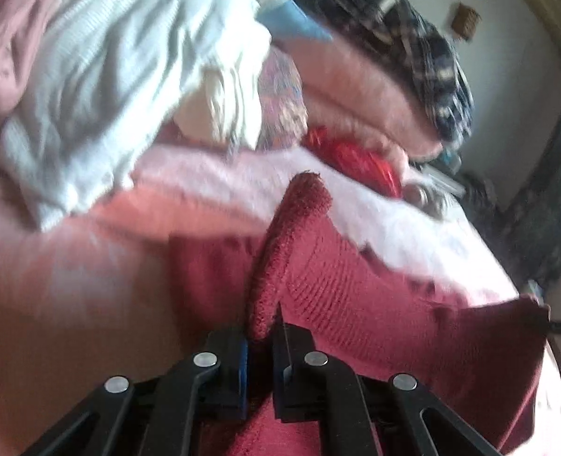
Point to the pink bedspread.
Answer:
(2,285)

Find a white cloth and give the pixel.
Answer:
(128, 66)

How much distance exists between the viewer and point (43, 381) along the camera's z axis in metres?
0.139

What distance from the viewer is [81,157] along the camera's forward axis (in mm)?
231

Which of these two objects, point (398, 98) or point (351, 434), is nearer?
point (351, 434)

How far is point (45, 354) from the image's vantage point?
0.155m

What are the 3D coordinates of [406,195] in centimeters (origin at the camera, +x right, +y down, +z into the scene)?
(35.8, -9.2, 75.3)

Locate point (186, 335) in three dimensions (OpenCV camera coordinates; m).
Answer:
(-0.081, 0.095, 0.230)

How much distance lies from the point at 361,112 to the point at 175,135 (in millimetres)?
541

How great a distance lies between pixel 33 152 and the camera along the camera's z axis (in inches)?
8.92

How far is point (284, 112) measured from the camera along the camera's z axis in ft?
1.483

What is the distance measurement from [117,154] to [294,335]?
0.269 meters

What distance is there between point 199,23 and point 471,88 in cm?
211.7

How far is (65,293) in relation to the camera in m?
0.204

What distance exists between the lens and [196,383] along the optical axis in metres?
0.064

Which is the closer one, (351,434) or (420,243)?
(351,434)

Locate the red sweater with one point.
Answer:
[376,295]

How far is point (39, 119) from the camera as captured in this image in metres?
0.228

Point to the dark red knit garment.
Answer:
(352, 285)

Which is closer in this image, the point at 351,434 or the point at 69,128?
the point at 351,434

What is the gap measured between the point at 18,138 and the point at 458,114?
3.392 feet
